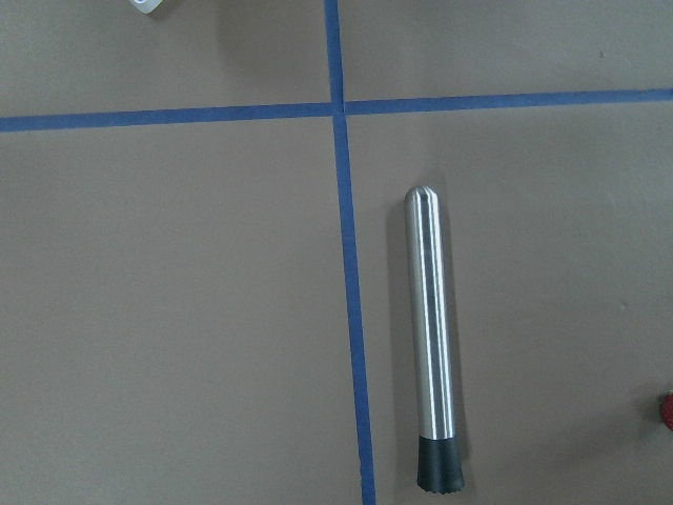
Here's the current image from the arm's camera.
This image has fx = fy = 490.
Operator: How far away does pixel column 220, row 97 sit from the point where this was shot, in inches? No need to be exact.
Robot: 13 in
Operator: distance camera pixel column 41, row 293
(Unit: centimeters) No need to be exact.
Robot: 33 cm
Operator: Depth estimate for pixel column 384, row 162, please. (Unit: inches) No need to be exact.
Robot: 14 in
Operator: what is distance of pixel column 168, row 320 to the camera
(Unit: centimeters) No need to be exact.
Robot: 34 cm
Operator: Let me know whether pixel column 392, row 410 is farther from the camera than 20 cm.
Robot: yes
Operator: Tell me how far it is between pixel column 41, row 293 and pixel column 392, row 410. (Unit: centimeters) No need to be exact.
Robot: 26 cm
